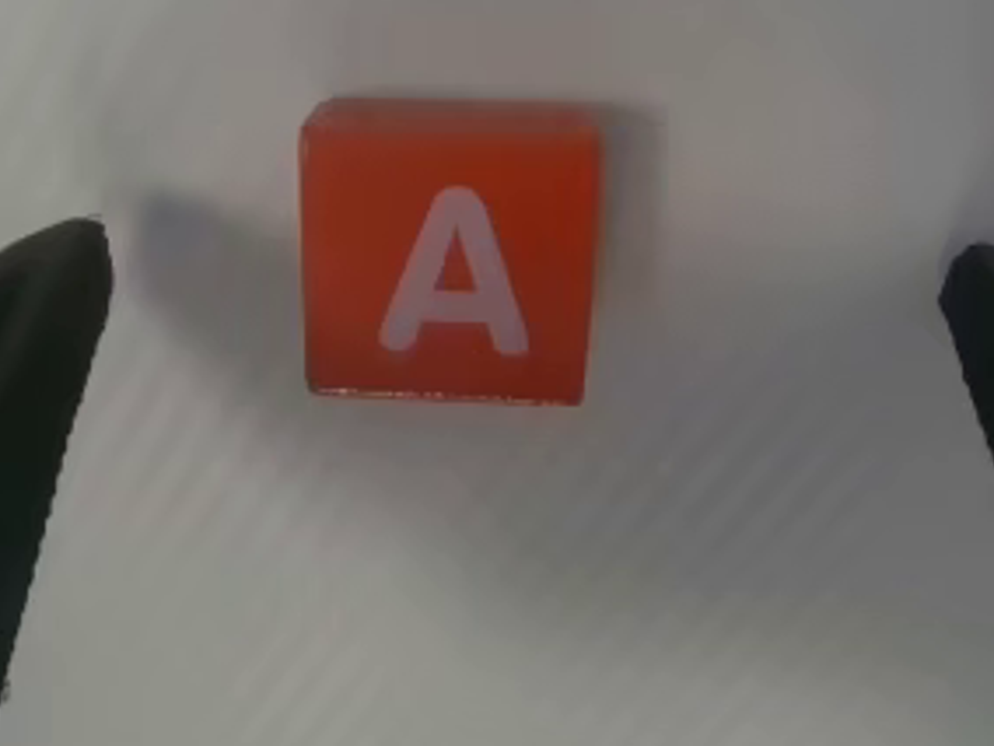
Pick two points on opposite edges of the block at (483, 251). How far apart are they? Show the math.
Actual span ≈ 3.0 cm
Edges: (302, 246), (596, 255)
Span in the image = √((596 − 302)² + (255 − 246)²) = 294 px
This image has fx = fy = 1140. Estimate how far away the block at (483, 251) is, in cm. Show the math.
Distance from the camera = focal length × actual span ÷ span in the image = 1140 × 3.0 ÷ 294 = 11.6 cm
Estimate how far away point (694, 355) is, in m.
0.135
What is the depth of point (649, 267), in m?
0.131
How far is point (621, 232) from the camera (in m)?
0.130
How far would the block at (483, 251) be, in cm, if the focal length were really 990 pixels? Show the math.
Distance from the camera = focal length × actual span ÷ span in the image = 990 × 3.0 ÷ 294 = 10.1 cm
